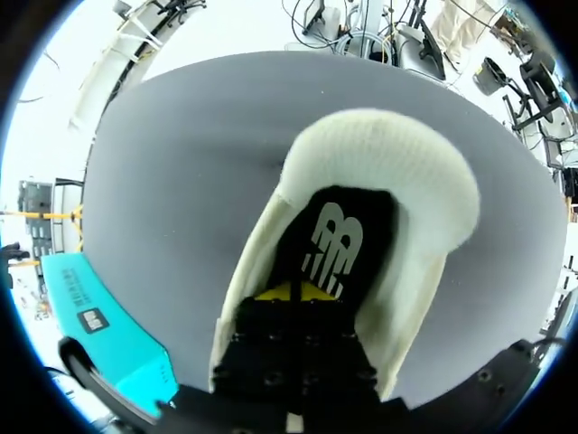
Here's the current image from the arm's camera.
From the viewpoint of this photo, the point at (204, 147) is 6.5 in away.
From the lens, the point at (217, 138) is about 6.4 in away.
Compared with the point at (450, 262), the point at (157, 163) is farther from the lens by 2.3 in.
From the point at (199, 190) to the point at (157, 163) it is 3.2 in.
